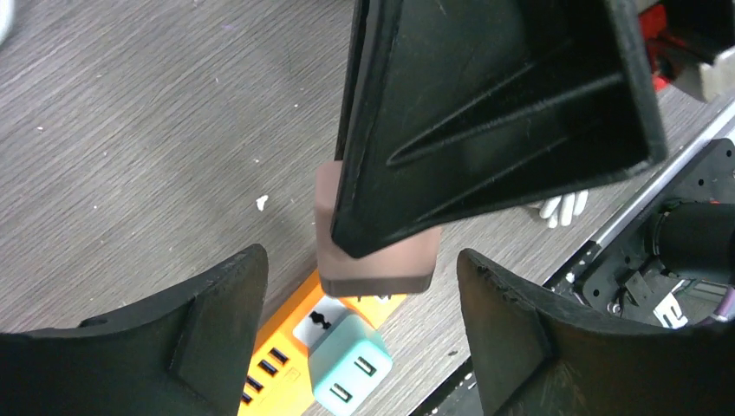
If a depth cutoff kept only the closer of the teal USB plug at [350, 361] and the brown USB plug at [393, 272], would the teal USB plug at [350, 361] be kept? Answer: no
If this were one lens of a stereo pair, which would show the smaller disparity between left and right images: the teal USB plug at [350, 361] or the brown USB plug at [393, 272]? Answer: the teal USB plug
